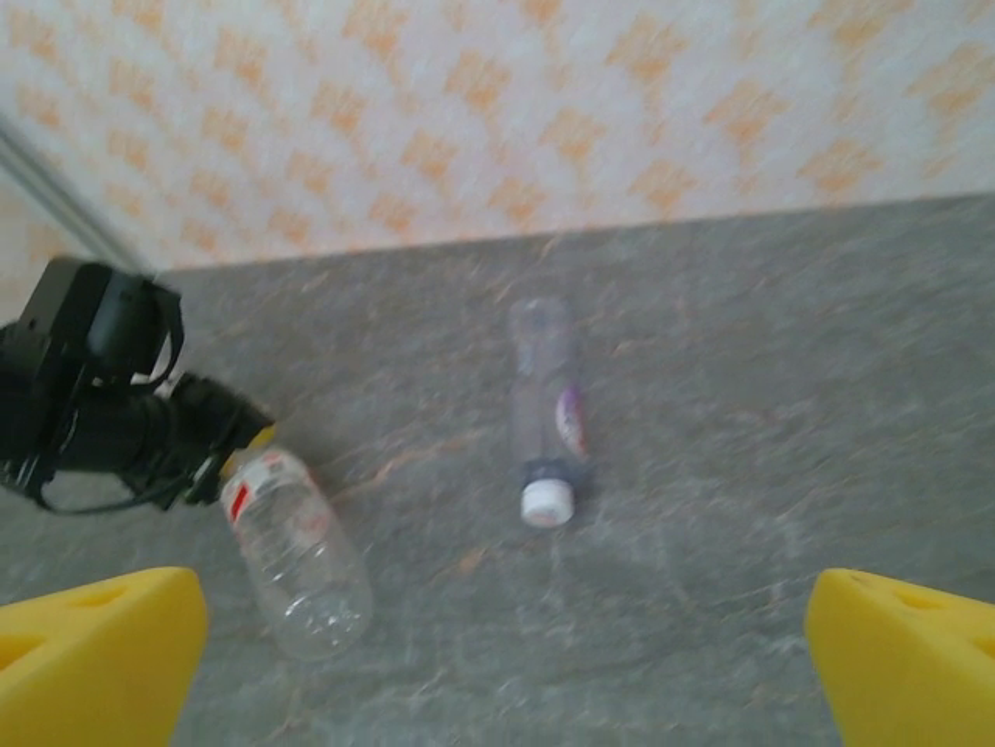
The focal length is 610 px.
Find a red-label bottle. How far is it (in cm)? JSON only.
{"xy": [296, 553], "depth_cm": 43.0}
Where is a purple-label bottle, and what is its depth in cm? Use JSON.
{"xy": [548, 405], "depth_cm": 42.1}
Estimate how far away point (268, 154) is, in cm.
63.3
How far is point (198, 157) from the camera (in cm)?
66.1
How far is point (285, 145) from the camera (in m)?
0.619
